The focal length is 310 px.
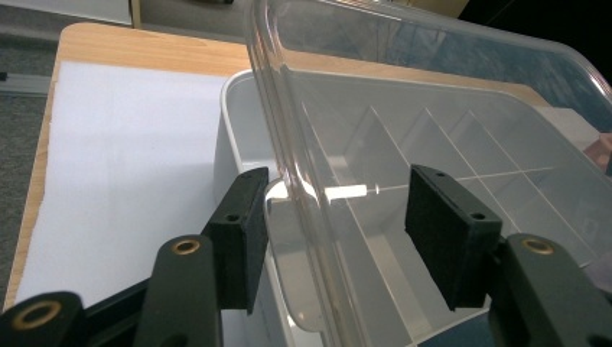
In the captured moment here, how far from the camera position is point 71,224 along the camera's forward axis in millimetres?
172

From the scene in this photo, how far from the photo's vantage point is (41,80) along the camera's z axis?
95.2 centimetres

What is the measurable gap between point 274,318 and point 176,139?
18.0cm

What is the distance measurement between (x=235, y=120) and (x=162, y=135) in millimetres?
75

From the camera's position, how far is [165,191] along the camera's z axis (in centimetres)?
20.3

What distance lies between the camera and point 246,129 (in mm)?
203

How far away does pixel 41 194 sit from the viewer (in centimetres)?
18.8

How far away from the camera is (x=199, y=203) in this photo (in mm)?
206

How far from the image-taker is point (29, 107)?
2.930ft

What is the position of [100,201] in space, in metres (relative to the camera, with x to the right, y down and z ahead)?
(-0.122, 0.017, 0.185)

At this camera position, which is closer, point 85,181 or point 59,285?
point 59,285

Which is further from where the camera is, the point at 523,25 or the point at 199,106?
the point at 523,25

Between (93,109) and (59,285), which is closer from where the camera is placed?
(59,285)

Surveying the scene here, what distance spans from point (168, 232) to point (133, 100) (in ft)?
0.39

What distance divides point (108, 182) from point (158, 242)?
5.2 centimetres

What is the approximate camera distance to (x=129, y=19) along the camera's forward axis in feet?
3.73

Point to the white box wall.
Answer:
(238, 130)

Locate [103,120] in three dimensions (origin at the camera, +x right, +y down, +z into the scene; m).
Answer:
(-0.143, -0.037, 0.220)

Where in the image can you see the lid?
[433, 87]
